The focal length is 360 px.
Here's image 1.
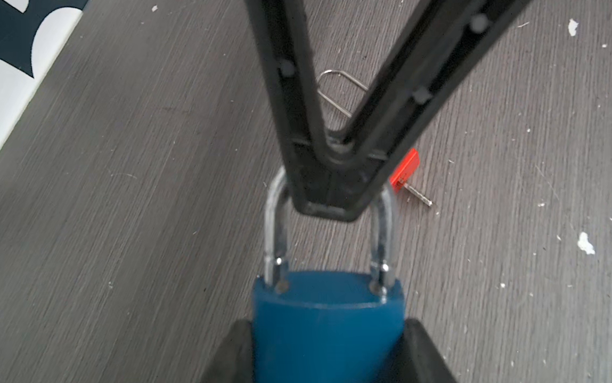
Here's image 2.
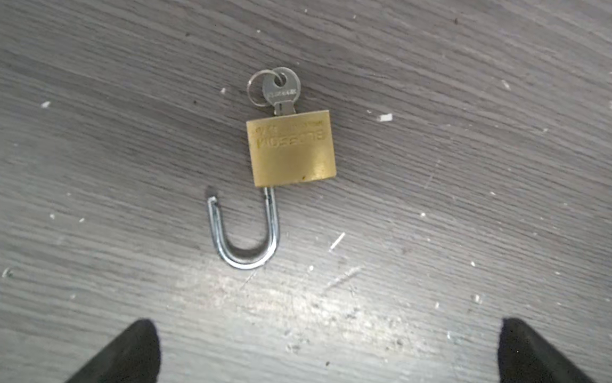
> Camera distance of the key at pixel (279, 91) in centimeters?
14.6 cm
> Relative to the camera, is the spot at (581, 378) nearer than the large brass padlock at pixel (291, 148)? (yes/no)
Yes
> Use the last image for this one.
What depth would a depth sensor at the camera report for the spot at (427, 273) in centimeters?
17.8 cm
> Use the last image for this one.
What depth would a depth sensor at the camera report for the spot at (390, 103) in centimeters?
15.8 cm
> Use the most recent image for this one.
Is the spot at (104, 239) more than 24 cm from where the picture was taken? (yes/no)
No
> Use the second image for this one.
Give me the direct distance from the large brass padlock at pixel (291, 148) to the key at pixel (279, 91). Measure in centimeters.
2.3 cm
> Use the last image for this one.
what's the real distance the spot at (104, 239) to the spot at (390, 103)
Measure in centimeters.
13.5 cm
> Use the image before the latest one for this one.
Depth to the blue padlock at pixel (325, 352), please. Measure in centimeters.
9.1 cm
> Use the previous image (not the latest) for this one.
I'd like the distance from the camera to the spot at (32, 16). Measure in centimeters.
41.5 cm
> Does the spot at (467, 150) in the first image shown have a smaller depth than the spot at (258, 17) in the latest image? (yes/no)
No
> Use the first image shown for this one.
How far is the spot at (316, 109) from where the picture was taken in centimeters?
6.9 cm
